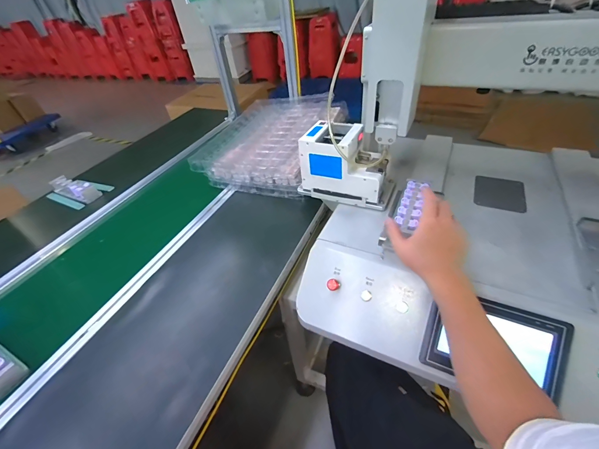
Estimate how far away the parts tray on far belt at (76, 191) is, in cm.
98.1
